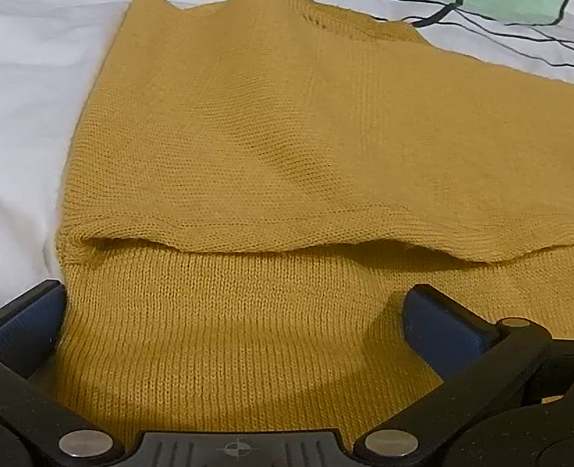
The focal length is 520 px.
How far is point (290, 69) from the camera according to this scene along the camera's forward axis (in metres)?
0.200

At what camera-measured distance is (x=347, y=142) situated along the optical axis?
0.571 ft

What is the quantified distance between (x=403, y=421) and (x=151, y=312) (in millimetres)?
68

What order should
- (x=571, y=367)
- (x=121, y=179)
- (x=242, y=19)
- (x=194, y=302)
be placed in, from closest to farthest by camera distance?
1. (x=571, y=367)
2. (x=194, y=302)
3. (x=121, y=179)
4. (x=242, y=19)

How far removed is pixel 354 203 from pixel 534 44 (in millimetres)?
217

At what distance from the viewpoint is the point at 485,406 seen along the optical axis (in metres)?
0.074

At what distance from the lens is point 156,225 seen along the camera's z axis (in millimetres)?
135

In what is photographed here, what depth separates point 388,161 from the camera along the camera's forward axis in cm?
17.0

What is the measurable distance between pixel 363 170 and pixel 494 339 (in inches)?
3.17

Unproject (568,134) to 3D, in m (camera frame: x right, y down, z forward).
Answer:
(0.125, -0.039, 0.201)

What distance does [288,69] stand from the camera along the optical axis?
0.656ft

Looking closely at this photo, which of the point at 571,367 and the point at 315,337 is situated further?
the point at 315,337

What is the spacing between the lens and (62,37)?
196 mm

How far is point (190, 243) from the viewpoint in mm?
133

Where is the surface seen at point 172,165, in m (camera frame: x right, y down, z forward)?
(-0.034, -0.020, 0.152)

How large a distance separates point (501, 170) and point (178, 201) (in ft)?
0.374

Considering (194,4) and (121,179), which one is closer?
(121,179)
